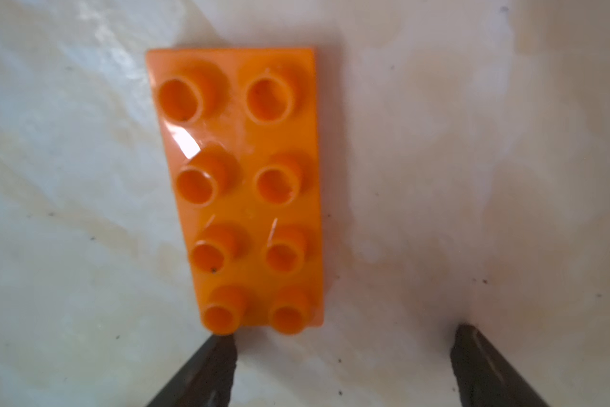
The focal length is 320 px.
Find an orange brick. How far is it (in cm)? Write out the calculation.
Location: (242, 185)
Edges: (175, 194), (320, 188)
Size in the image = √((320 − 175)² + (194 − 188)²) = 145 px
Physical size ≈ 3.1 cm
Depth = focal length × physical size ÷ size in the image = 320 × 3.1 ÷ 145 = 6.8 cm
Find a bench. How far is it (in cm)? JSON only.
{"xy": [577, 87], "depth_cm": 7.2}
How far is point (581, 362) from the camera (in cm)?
10.3
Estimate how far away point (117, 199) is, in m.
0.082
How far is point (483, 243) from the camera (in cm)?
8.7
